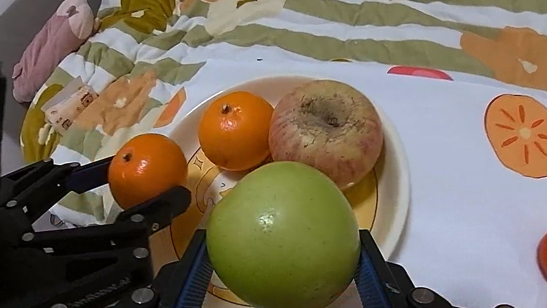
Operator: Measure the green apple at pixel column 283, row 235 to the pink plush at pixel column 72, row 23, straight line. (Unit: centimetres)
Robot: 101 cm.
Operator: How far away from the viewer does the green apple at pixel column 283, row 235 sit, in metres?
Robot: 0.09 m.
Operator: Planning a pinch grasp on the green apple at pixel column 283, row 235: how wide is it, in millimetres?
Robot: 52 mm.
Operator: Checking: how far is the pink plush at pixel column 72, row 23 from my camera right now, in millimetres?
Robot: 718 mm.
